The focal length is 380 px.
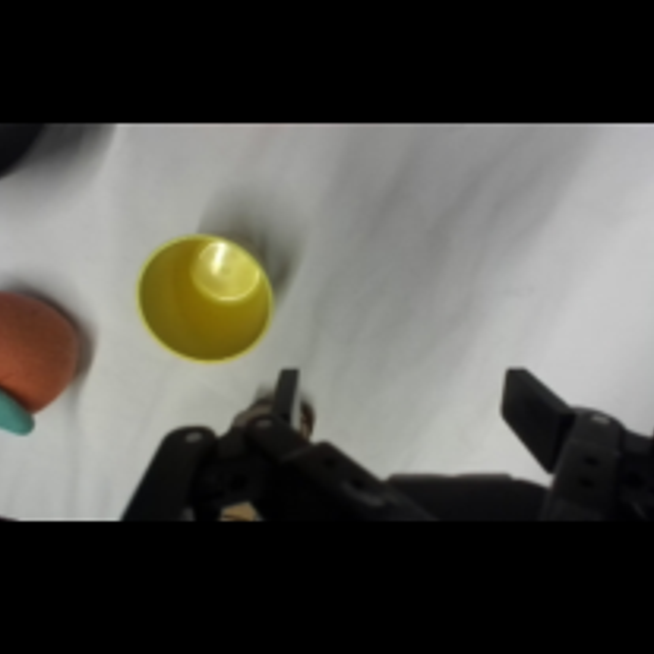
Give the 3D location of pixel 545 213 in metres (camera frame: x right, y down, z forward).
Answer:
(0.172, -0.090, 0.298)

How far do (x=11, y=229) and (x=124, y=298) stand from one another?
3.46 inches

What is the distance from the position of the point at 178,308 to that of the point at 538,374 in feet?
1.026

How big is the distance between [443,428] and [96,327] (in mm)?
314

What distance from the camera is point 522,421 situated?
13.6 cm

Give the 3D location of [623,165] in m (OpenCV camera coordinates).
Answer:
(0.229, -0.125, 0.289)

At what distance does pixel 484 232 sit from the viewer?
300 millimetres

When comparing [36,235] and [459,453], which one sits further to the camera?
[459,453]

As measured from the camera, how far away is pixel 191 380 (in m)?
0.329

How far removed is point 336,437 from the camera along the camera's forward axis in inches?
14.02

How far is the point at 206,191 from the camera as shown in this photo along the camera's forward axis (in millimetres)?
279

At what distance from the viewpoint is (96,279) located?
0.972 feet

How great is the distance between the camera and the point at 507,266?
0.311 m

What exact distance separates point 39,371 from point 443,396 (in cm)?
31.4

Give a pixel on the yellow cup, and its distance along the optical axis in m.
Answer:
(206, 298), 0.295 m

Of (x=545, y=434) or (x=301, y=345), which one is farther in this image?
(x=301, y=345)

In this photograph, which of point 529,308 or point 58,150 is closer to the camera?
point 58,150

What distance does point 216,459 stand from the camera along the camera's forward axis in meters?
0.101
